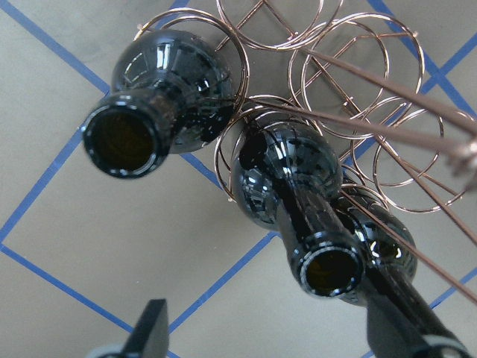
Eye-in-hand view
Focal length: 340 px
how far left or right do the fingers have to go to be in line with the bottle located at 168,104 left by 1.6 inches
